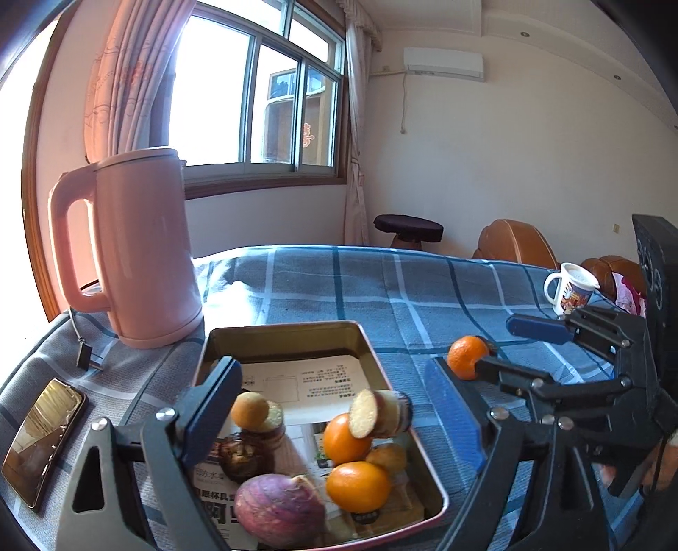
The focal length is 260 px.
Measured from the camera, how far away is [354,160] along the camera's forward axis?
219.3 centimetres

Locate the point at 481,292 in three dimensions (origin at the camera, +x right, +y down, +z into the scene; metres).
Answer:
(0.270, 0.004, 0.412)

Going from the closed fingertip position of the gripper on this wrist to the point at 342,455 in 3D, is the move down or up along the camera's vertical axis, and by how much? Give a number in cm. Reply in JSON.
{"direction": "down", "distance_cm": 7.8}

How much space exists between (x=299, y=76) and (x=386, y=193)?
4.689 feet

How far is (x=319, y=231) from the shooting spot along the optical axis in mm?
2086

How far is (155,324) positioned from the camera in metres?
0.253

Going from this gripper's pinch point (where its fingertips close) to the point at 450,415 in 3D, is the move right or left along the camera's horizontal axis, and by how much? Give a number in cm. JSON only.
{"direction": "right", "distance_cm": 4.9}

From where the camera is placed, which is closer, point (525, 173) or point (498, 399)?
point (498, 399)

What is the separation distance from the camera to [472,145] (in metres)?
1.869

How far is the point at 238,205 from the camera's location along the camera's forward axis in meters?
1.246

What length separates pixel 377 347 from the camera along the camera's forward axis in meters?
0.293

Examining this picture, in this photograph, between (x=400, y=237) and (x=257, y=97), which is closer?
(x=257, y=97)

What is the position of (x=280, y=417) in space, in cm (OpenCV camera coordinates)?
(-3.6, 9.0, 16.6)

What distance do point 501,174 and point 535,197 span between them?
402 mm

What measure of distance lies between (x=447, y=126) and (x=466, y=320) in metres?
2.386

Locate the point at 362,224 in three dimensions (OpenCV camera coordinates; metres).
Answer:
(0.293, -0.632, 2.426)

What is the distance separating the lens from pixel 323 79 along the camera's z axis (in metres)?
1.679

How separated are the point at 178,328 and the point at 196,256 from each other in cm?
94.3

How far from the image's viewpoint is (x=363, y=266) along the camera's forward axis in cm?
41.3

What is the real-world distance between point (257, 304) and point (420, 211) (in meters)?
2.372

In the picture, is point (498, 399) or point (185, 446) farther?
point (498, 399)

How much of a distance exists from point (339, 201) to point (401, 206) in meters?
0.648

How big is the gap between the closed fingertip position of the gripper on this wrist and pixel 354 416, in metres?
0.054

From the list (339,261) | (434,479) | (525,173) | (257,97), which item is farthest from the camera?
(525,173)

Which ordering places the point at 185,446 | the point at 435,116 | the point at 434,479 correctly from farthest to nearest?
the point at 435,116, the point at 434,479, the point at 185,446

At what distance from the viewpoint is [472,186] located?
6.649ft

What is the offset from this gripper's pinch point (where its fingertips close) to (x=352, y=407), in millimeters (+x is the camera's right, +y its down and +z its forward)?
(14, 43, 29)
